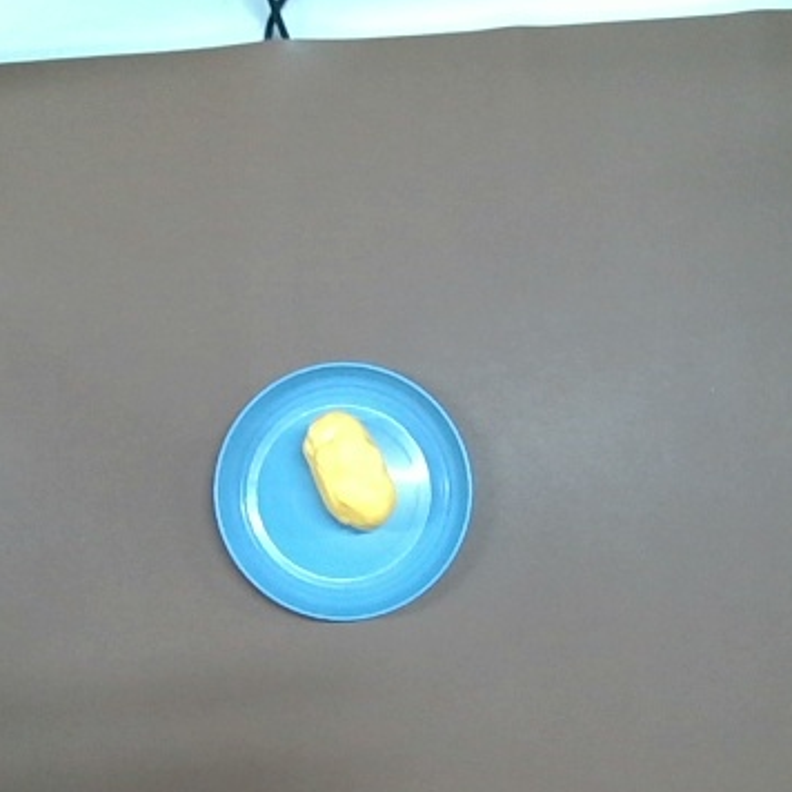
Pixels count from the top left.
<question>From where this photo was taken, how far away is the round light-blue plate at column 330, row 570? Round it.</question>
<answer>0.67 m</answer>
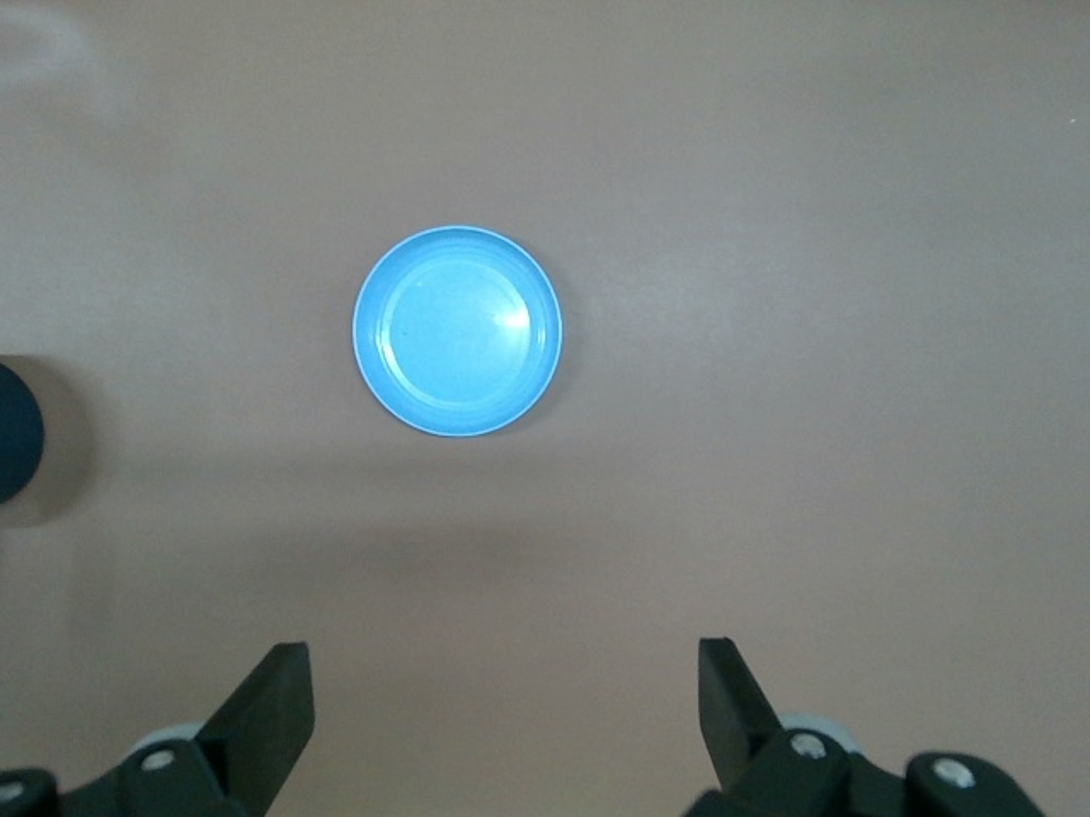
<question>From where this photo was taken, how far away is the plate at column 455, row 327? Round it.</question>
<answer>0.63 m</answer>
